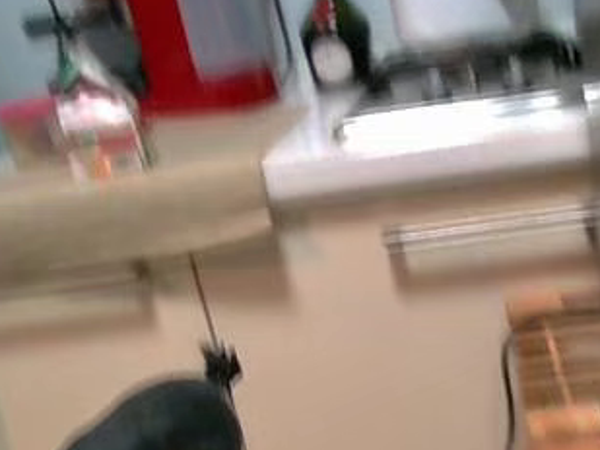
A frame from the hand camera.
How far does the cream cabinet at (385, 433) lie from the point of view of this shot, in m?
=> It's about 0.797 m away.
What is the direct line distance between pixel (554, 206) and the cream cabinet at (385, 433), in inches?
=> It comes to 11.5 in.
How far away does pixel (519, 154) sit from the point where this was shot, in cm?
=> It's roughly 67.6 cm from the lens.
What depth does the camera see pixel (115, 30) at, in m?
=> The depth is 1.146 m.
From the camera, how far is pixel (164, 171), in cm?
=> Maybe 74.1 cm.
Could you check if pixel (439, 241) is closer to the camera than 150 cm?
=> yes
